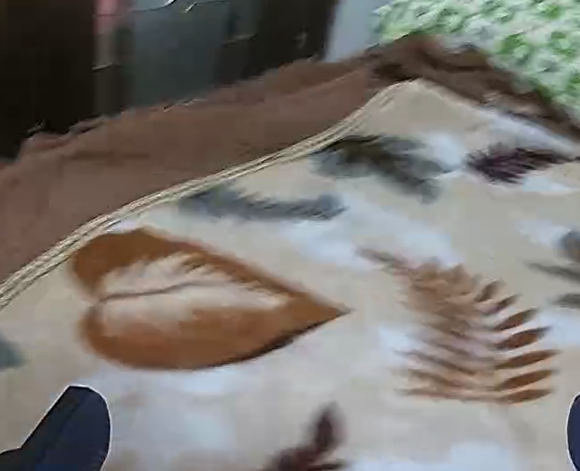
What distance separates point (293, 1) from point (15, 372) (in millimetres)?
1002

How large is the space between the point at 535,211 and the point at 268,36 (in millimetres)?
754

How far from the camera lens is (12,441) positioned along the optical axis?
10.08 inches

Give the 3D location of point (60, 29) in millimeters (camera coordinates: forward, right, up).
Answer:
(748, -353, 309)

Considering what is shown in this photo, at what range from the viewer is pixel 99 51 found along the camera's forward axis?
2.747ft

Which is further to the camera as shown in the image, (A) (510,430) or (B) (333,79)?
(B) (333,79)

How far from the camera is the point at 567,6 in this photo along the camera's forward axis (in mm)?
626

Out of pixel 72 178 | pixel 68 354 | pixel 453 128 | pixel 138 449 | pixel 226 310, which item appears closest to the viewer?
pixel 138 449

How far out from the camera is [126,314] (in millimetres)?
319

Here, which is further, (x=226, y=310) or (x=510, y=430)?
(x=226, y=310)

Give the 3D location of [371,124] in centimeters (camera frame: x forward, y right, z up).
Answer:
(57.4, 8.6, 11.9)

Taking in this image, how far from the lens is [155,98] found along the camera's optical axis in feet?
3.211

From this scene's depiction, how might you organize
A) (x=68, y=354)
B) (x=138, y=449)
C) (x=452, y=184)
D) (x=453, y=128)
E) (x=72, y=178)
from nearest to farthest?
1. (x=138, y=449)
2. (x=68, y=354)
3. (x=72, y=178)
4. (x=452, y=184)
5. (x=453, y=128)

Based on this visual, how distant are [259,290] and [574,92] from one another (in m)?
0.494

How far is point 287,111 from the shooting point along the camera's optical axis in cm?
53.3

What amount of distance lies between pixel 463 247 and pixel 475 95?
10.47 inches

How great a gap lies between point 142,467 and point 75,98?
735 millimetres

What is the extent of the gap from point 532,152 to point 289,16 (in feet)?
2.254

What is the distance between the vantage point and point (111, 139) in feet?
1.444

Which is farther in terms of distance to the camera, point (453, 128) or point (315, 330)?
point (453, 128)

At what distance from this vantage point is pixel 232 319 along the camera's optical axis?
330 mm

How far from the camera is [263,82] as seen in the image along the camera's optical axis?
58.2cm

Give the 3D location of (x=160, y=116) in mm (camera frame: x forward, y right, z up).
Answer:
(469, -114, 104)
